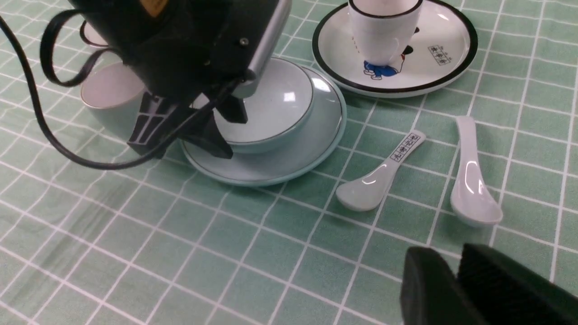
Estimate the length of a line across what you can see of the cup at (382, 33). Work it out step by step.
Physical size ≈ 6.5 cm
Endpoints: (352, 33), (413, 33)
Size in the image = 413 - 352 = 61 px
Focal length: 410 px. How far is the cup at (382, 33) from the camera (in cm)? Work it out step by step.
Distance = focal length × physical size / size in the image = 410 × 6.5 / 61 = 43.7 cm
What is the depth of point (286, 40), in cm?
54.8
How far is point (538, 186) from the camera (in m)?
0.38
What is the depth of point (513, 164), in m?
0.39
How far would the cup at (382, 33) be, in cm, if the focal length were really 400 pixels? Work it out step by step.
Distance = focal length × physical size / size in the image = 400 × 6.5 / 61 = 42.6 cm
